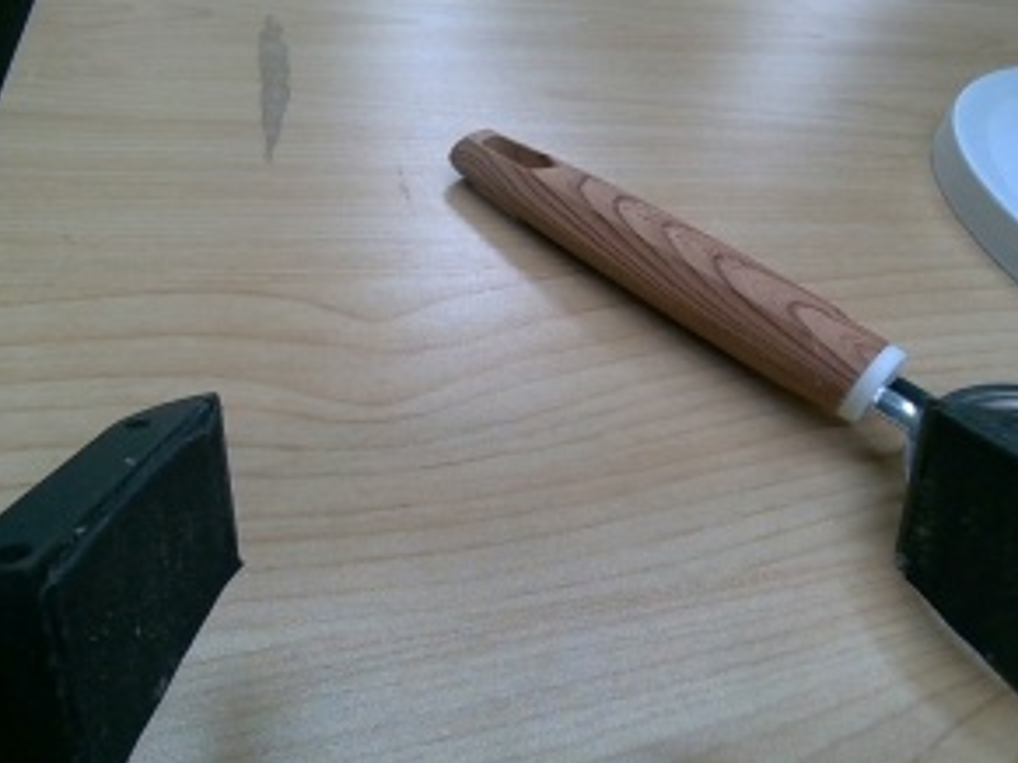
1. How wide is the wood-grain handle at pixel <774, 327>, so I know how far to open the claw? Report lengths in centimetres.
roughly 1.9cm
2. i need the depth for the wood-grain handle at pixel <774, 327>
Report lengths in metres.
roughly 0.159m
